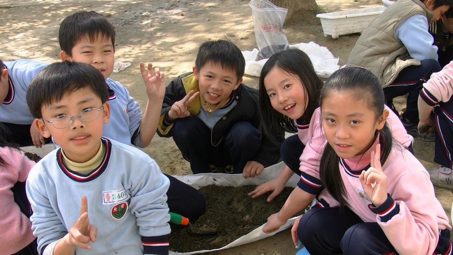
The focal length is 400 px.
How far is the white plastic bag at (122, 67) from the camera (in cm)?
446.9
